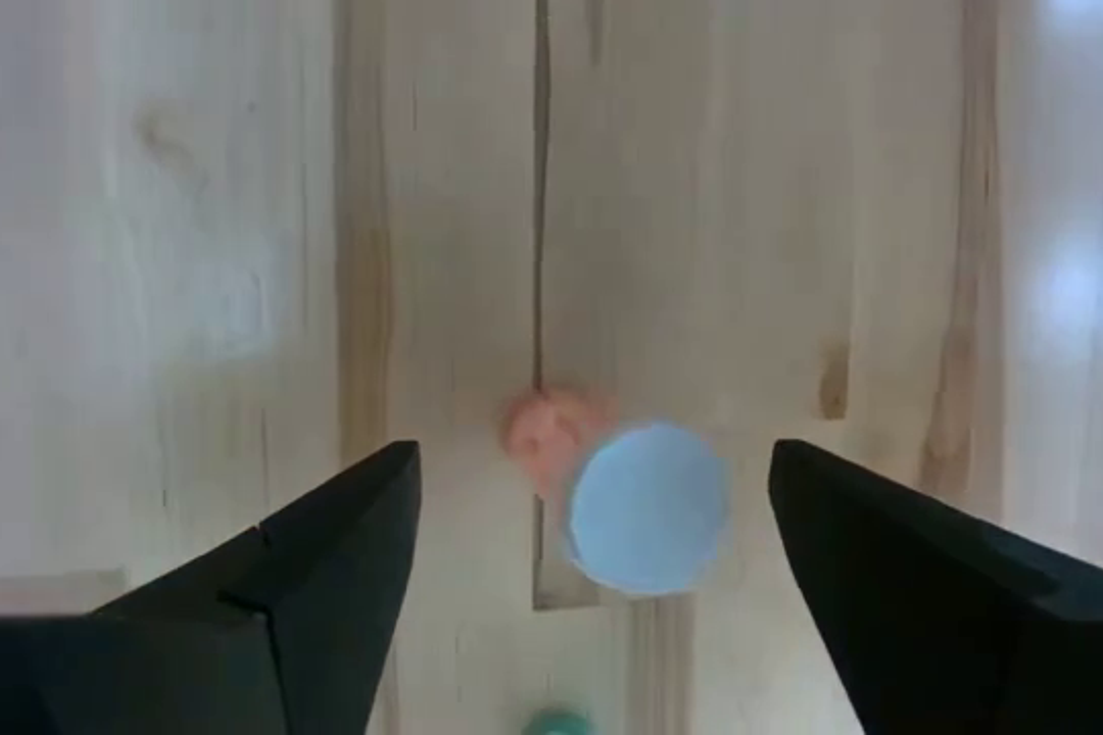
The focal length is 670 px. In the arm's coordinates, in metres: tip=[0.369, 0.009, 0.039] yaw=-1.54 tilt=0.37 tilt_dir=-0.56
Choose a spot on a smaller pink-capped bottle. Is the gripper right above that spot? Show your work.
Smaller pink-capped bottle: pixel (538, 433)
Spot straight below the gripper: (613, 481)
Gap right in the image ~ -0.002 m
Gap up in the image ~ 0.000 m
Image right, in the arm's axes = (cos(yaw), sin(yaw)) = (cos(-1.54), sin(-1.54)) = (0.031, -1.000)
Image up, in the arm's axes = (-sin(yaw), cos(yaw)) = (1.000, 0.031)
Move = gap right * image right + gap up * image up = -0.002 * (0.031, -1.000) + 0.000 * (1.000, 0.031) = (0.000, 0.002) m
Goal = tip + move = (0.369, 0.009) + (0.000, 0.002) = (0.369, 0.011) m
Length of the move = sqrt(0.000**2 + 0.002**2) = 0.002 m
Lined up (within 0.02 m)? 0.002 < 0.02, so yes
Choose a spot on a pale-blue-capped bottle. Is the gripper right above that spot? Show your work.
Pale-blue-capped bottle: pixel (646, 509)
Spot straight below the gripper: (613, 481)
Gap right in the image ~ 0.002 m
Gap up in the image ~ -0.001 m
Image right, in the arm's axes = (cos(yaw), sin(yaw)) = (cos(-1.54), sin(-1.54)) = (0.031, -1.000)
Image up, in the arm's axes = (-sin(yaw), cos(yaw)) = (1.000, 0.031)
Move = gap right * image right + gap up * image up = 0.002 * (0.031, -1.000) + (-0.001) * (1.000, 0.031) = (-0.001, -0.002) m
Goal = tip + move = (0.369, 0.009) + (-0.001, -0.002) = (0.368, 0.007) m
Length of the move = sqrt((-0.001)**2 + (-0.002)**2) = 0.002 m
Lined up (within 0.02 m)? 0.002 < 0.02, so yes
